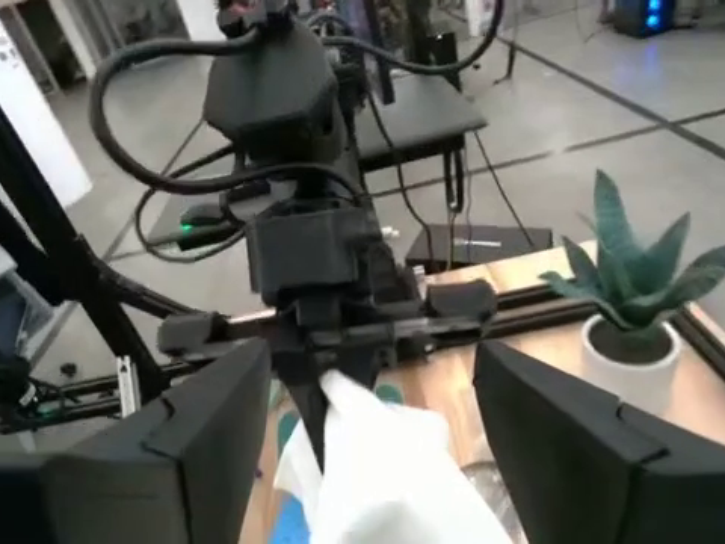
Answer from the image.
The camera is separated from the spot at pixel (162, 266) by ten feet.
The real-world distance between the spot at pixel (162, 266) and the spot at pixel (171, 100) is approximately ten feet.
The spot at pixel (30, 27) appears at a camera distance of seventeen feet.
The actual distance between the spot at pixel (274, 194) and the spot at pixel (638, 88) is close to thirteen feet.
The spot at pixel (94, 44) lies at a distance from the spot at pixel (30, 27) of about two feet.
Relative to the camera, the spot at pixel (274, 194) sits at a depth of one foot.
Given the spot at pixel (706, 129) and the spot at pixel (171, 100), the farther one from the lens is the spot at pixel (171, 100).
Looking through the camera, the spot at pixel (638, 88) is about twelve feet away.
